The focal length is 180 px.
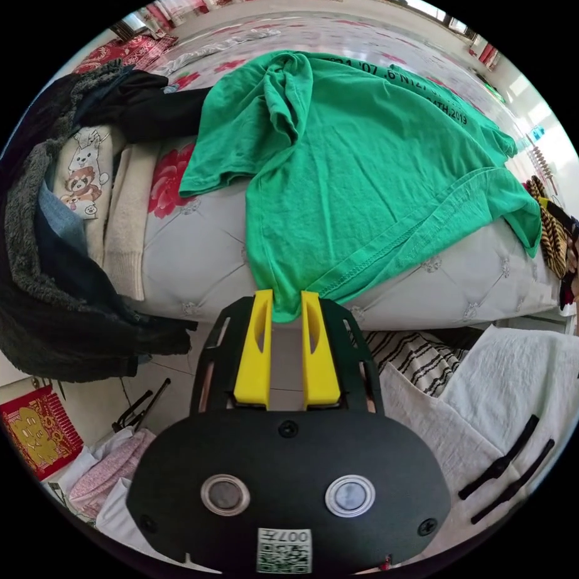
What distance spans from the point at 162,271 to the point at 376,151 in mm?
302

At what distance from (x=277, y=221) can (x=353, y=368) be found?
148 millimetres

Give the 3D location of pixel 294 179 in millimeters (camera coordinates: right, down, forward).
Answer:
(5, -117, 167)

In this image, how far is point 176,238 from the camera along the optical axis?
0.618 feet

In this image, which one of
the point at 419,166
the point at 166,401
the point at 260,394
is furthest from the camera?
the point at 166,401

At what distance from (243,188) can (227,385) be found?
0.198 metres

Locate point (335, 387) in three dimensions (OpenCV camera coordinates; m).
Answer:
(0.018, 0.039, 0.063)

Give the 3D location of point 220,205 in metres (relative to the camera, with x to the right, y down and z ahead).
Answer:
(-0.081, -0.098, 0.184)

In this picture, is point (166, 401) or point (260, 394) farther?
point (166, 401)

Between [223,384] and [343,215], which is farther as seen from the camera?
[343,215]

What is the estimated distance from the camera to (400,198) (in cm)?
15.8

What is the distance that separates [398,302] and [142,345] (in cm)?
43.3

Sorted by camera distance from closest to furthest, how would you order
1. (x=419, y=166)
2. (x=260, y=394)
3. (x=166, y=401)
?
(x=260, y=394) → (x=419, y=166) → (x=166, y=401)

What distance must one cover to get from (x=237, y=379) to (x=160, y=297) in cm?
20.6

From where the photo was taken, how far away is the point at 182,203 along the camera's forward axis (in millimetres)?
190

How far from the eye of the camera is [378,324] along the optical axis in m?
0.187

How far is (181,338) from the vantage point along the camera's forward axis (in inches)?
15.13

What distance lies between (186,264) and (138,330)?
0.603ft

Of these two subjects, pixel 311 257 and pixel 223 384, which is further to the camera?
pixel 311 257

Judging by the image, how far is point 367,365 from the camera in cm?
7.2

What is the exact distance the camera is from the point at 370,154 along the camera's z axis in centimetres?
15.7

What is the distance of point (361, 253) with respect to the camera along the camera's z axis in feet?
0.523

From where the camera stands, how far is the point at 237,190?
0.182 metres
